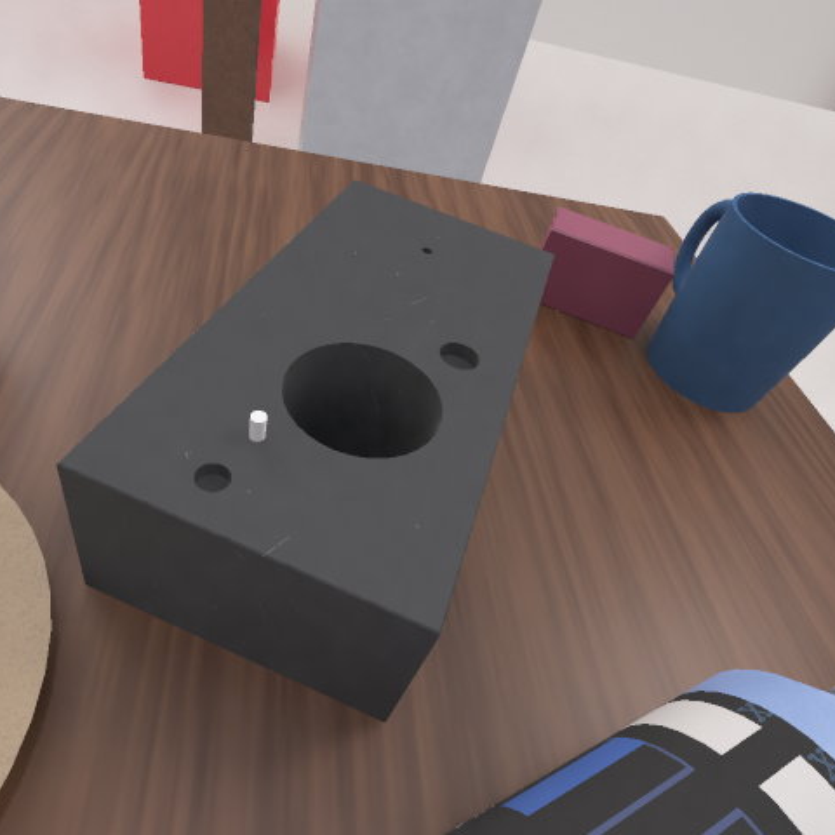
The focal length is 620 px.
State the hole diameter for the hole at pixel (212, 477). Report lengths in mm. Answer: 10 mm
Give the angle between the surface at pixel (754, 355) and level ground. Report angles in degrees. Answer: 87 deg
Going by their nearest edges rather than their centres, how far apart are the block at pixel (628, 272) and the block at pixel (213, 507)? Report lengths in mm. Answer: 60 mm
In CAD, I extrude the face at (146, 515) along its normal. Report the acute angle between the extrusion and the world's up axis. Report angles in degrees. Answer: 90 deg
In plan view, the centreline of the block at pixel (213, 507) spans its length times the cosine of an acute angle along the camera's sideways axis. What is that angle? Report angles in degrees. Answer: 73 deg
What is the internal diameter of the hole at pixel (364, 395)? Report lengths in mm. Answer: 54 mm
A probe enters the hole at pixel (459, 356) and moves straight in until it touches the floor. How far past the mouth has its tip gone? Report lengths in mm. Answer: 6 mm
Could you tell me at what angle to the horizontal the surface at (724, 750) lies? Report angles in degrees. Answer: 35 deg
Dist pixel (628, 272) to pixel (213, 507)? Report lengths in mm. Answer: 291 mm
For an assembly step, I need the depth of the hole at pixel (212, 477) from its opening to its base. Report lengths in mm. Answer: 5 mm
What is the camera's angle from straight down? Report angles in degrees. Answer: 47 deg
